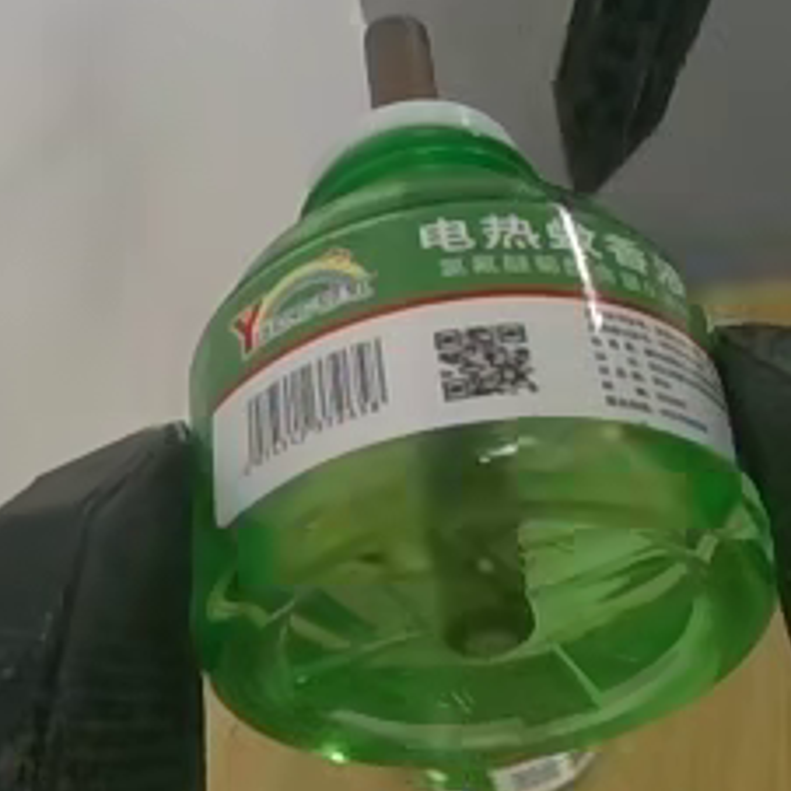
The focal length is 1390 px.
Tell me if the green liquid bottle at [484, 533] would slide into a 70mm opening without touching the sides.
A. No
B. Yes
B.

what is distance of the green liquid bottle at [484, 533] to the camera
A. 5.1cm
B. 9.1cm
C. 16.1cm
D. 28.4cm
B.

